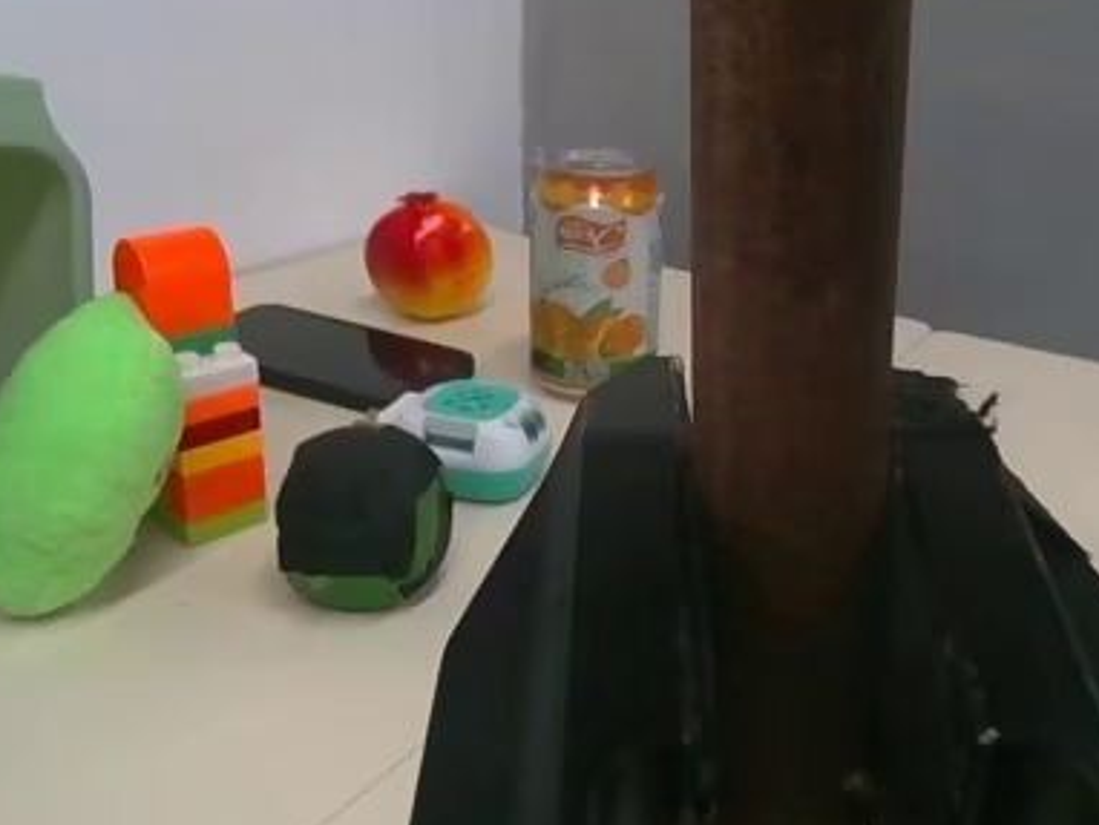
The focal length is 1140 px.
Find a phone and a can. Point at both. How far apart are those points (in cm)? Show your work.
Phone: at (349, 360), depth ≈ 56.9 cm
Can: at (594, 265), depth ≈ 53.8 cm
Gap in the image plane ≈ 13.3 cm
Depth gap = 56.9 − 53.8 = 3.1 cm
Distance = √(gap in the image plane² + depth gap²) = √(13.3² + 3.1²) = 13.7 cm
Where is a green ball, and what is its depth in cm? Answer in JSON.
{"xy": [366, 518], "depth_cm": 36.3}
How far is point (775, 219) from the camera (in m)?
0.066
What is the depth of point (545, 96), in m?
1.003
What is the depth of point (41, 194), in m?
0.452
